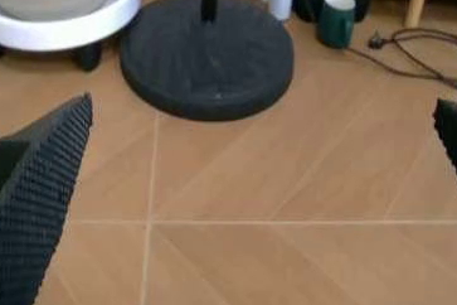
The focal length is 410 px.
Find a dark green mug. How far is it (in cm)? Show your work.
Pixel: (336, 23)
Endpoints: (320, 16), (352, 23)
Size in the image = √((352 - 320)² + (23 - 16)²) = 33 px
True size ≈ 8.1 cm
Depth = focal length · true size / size in the image = 410 · 8.1 / 33 = 100.6 cm
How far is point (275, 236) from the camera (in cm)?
67.7
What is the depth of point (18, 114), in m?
0.834
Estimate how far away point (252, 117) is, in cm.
87.3
